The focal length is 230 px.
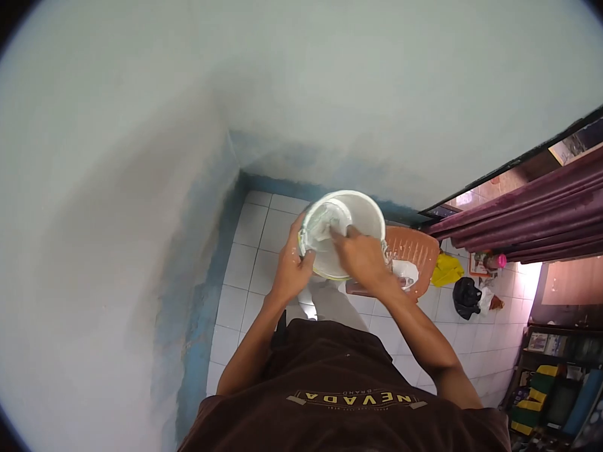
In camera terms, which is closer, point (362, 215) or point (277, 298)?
point (277, 298)

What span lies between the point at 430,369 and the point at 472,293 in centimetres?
160.5

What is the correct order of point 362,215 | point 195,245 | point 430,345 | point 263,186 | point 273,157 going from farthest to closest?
point 263,186
point 273,157
point 195,245
point 362,215
point 430,345

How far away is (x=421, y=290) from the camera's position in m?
1.135

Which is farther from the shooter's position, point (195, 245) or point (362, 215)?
point (195, 245)

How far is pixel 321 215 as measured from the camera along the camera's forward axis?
1.722ft

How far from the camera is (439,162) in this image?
2.604 ft

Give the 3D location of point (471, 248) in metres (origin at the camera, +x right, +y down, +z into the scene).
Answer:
(1.343, 0.169, 1.471)

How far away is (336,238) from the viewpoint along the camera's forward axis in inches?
17.86

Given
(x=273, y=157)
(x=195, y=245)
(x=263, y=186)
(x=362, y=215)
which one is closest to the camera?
(x=362, y=215)

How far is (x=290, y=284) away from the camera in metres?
0.405

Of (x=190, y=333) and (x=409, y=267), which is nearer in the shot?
(x=190, y=333)

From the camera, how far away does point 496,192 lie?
179.6cm

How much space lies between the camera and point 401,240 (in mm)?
1183

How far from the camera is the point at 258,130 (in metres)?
0.902

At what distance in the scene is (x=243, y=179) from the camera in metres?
1.359

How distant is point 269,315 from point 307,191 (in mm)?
1170

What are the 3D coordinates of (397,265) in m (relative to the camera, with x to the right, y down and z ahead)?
(0.519, 0.210, 1.164)

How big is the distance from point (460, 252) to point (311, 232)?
170.4cm

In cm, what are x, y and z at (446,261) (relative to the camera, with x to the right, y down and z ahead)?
(105.1, 25.0, 143.4)

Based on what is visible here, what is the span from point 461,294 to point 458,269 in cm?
25.1

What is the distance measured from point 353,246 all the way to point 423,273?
99.2 centimetres

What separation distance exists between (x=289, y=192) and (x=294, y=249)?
3.770ft
